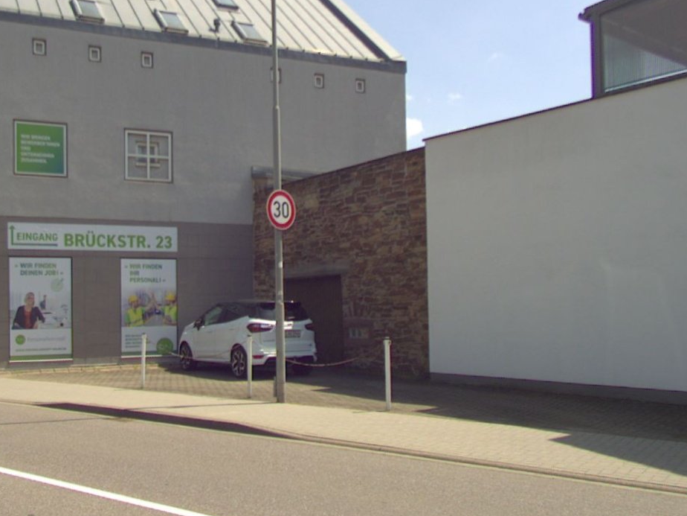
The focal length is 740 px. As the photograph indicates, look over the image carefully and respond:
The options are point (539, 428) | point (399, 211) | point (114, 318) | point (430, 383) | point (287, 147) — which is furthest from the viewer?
point (287, 147)

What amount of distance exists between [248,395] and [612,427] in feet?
17.0

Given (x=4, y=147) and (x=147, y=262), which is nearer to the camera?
(x=4, y=147)

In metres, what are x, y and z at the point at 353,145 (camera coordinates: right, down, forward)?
(0.22, -3.13, 21.88)

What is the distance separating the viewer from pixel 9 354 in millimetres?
16345

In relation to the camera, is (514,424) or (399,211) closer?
(514,424)

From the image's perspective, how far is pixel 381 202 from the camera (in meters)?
16.3

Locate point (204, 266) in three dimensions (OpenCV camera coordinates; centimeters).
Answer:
(-363, 21, 1919)

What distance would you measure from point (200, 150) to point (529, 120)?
30.1 ft

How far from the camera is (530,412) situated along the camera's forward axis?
10.9 m

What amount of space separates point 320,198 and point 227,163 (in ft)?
10.9

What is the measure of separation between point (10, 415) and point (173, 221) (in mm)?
8976

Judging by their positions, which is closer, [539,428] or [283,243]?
[539,428]

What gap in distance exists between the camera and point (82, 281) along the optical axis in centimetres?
1742

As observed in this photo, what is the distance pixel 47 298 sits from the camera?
16.9 meters

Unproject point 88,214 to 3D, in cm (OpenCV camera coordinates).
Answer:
(-628, -106, 1757)

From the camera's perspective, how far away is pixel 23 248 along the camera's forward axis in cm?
1668

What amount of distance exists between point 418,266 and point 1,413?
855 cm

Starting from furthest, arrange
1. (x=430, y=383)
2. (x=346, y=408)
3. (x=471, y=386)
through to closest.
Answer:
1. (x=430, y=383)
2. (x=471, y=386)
3. (x=346, y=408)

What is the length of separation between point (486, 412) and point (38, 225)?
37.6ft

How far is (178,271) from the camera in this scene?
18793mm

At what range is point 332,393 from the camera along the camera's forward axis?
13.1m

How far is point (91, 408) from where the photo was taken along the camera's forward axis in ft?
34.6
